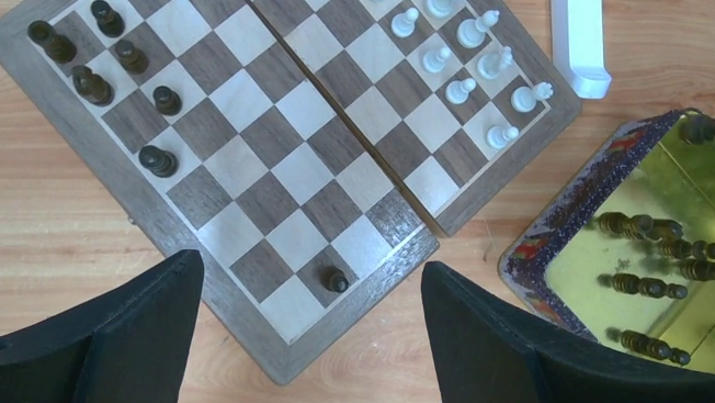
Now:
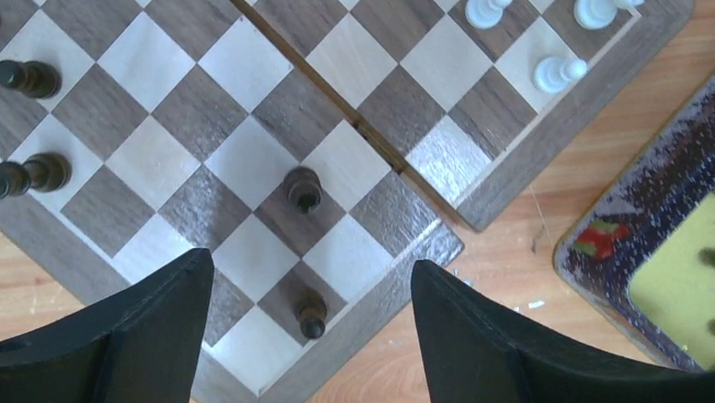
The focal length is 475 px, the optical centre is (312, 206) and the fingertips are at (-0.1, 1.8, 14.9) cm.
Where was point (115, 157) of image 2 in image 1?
[211, 160]
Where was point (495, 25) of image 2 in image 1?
[463, 103]
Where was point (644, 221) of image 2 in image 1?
[555, 234]
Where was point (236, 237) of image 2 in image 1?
[286, 224]
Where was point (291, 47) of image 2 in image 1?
[335, 102]
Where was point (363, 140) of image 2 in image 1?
[377, 166]
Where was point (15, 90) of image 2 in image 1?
[155, 107]
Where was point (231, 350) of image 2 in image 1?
[273, 307]
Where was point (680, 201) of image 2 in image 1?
[576, 221]
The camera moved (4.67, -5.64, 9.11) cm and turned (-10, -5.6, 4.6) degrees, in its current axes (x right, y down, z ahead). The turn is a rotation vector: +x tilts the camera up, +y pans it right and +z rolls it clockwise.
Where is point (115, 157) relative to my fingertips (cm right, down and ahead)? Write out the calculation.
Match in image 1: (211, 160)
Lens distortion: small
Without the rotation = (211, 160) rotated by (10, 5.6, -4.6) degrees = (250, 82)
Shift in x = 250 - 115 = 135 px
Pixels from centre = 250 - 312 = -62 px
Depth = (focal length * move right - pixels from centre * move ahead) / shift = (475 * 4.67 - (-62) * 9.11) / 135 = (2218.25 - (-564.82)) / 135 = 2783.07 / 135 = 20.6 cm
Right of the camera = (x - centre x) * depth / focal length = (115 - 312) * 20.6 / 475 = -8.5 cm
Down from the camera = (y - centre y) * depth / focal length = (157 - 206) * 20.6 / 475 = -2.1 cm
Offset = (right, down, depth) - fingertips = (-8.5, -2.1, 20.6) - (-0.1, 1.8, 14.9) = (-8.4, -3.9, 5.7) cm
Would the fingertips close on that exact spot? no
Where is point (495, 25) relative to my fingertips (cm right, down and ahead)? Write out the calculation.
Match in image 1: (463, 103)
Lens distortion: small
Without the rotation = (463, 103) rotated by (10, 5.6, -4.6) degrees = (514, -9)
Shift in y = -9 - 25 = -34 px
Pixels from centre = -9 - 206 = -215 px
Depth = (focal length * move down - pixels from centre * move ahead) / shift = (475 * (-5.64) - (-215) * 9.11) / (-34) = (-2679 - (-1958.65)) / (-34) = -720.35 / (-34) = 21.2 cm
Right of the camera = (x - centre x) * depth / focal length = (495 - 312) * 21.2 / 475 = 8.2 cm
Down from the camera = (y - centre y) * depth / focal length = (25 - 206) * 21.2 / 475 = -8.1 cm
Offset = (right, down, depth) - fingertips = (8.2, -8.1, 21.2) - (-0.1, 1.8, 14.9) = (8.3, -9.9, 6.3) cm
Would the fingertips close on that exact spot? no
